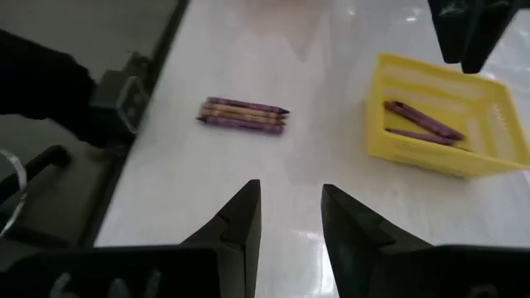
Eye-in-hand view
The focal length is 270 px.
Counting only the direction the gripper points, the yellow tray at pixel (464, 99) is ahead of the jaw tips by 0.227 meters.
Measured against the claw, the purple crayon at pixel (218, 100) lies left.
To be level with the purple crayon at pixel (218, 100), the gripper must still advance 0.199 meters.
